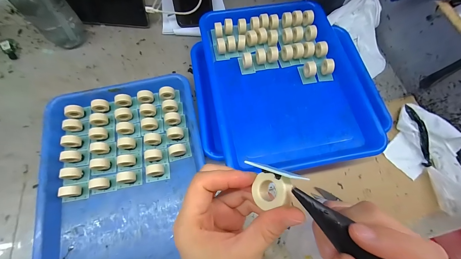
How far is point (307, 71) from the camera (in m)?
0.357
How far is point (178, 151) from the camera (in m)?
0.332
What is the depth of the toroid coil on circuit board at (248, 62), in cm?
37.5
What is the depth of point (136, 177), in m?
0.312
